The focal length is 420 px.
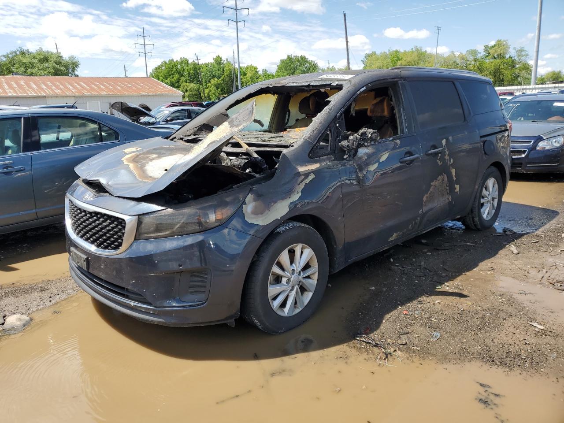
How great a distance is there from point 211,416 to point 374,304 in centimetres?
175

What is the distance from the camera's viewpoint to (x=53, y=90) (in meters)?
39.2

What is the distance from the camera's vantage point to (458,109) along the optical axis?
4727 millimetres

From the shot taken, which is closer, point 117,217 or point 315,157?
point 117,217

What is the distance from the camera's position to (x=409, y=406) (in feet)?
8.09

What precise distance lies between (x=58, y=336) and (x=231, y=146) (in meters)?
2.06

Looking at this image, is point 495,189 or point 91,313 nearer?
point 91,313

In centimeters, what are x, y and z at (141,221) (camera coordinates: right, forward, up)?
(-89, 270, -7)

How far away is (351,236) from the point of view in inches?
140

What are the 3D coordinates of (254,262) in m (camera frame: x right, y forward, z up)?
(-0.19, 2.88, -0.35)

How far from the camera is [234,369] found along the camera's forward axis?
2.79 meters

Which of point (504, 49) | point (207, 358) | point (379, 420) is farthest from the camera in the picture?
point (504, 49)

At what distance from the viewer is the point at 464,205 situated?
193 inches

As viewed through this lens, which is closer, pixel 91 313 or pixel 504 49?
pixel 91 313

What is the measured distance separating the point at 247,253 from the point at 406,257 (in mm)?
2434

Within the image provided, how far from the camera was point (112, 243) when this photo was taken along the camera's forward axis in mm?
2855

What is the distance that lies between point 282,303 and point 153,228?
110 cm

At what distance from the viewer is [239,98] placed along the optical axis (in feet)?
15.0

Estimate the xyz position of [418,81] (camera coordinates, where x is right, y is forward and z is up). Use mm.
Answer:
(1389, 4309, 1317)

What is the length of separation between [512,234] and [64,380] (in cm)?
521

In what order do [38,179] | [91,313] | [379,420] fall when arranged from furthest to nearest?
[38,179] > [91,313] > [379,420]

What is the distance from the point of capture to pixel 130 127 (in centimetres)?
573

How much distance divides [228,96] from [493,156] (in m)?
3.25
